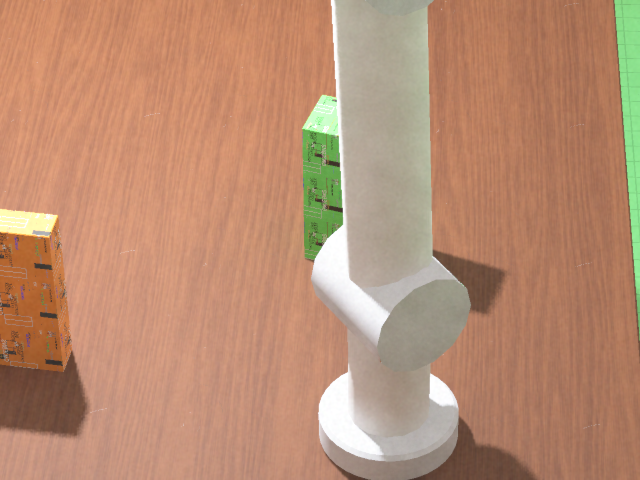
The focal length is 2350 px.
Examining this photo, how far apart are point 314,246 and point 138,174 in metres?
0.246

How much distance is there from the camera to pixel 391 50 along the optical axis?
1934 mm

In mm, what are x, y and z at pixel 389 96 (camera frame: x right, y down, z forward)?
(58, -120, 1965)

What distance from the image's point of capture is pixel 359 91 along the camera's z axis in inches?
77.50

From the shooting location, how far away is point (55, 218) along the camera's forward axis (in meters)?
2.262

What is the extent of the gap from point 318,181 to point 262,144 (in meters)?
0.239

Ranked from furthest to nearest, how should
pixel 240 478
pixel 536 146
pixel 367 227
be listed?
pixel 536 146 → pixel 240 478 → pixel 367 227

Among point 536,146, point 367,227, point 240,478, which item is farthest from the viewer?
point 536,146

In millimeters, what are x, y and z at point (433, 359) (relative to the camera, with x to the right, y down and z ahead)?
(104, 110, 2164)

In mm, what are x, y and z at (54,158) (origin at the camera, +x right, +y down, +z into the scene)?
(-296, -91, 2621)

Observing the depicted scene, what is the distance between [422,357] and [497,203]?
1.436 feet

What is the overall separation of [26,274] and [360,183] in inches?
16.05

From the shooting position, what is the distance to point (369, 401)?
2.208 meters

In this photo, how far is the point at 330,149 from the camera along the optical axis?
237.9 cm

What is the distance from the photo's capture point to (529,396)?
7.619ft

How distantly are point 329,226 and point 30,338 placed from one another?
337 millimetres

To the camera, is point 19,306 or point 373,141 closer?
point 373,141

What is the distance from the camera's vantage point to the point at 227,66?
2752 millimetres

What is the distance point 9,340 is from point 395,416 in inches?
15.95

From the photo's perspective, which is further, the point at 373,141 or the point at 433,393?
the point at 433,393

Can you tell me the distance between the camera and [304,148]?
2.390 m

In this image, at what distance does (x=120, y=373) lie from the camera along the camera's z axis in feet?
7.719
